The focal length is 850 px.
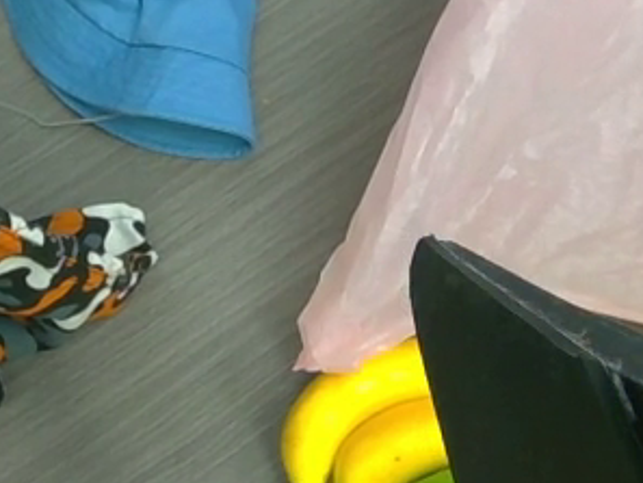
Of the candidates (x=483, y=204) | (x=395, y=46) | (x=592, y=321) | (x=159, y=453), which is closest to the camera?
(x=592, y=321)

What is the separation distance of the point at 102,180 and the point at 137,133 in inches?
1.56

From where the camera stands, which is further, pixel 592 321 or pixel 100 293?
pixel 100 293

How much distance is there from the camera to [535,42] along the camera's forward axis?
0.42 metres

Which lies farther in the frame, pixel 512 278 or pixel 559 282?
pixel 559 282

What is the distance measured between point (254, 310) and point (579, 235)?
198mm

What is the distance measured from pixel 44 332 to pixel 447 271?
40.9cm

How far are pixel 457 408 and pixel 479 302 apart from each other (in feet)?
0.07

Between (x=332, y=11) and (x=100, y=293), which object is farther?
(x=332, y=11)

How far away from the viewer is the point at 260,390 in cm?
52.6

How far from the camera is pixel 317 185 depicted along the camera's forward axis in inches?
22.01

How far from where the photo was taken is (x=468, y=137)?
1.383 ft

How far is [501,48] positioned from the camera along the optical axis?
41.3cm

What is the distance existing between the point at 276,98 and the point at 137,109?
10.1 cm

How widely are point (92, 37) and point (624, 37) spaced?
326 millimetres

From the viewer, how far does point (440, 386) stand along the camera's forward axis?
0.14m

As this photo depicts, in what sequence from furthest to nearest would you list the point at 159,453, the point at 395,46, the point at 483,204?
the point at 395,46 → the point at 159,453 → the point at 483,204

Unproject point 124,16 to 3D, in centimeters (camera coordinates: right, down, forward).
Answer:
(-13.2, -15.1, 54.9)

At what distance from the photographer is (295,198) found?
556 millimetres

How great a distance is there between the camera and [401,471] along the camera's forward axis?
43.9 centimetres

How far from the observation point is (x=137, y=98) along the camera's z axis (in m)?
0.52

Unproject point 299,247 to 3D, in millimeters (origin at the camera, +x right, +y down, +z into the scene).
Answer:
(-15, 3, 549)

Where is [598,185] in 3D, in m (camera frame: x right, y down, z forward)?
(0.133, -0.029, 0.439)
